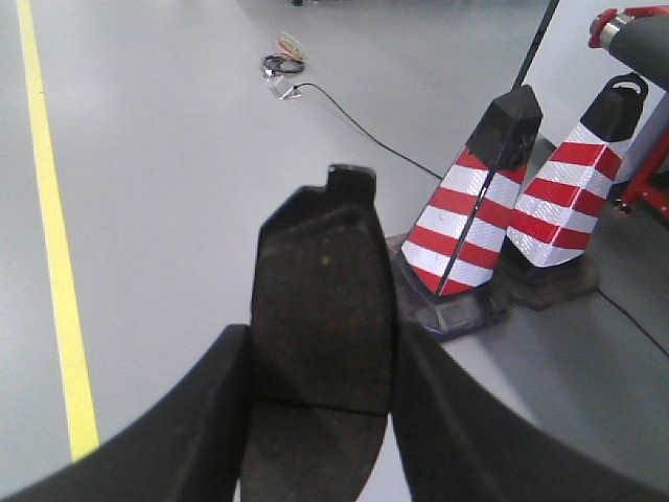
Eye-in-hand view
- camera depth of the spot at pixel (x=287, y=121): 207 centimetres
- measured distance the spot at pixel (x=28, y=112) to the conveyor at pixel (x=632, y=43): 190 centimetres
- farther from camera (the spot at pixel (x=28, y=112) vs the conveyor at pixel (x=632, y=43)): The spot at pixel (x=28, y=112)
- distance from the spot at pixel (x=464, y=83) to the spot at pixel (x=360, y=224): 259 centimetres
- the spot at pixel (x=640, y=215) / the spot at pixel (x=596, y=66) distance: 60 centimetres
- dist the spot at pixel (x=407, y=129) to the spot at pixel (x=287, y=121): 50 centimetres
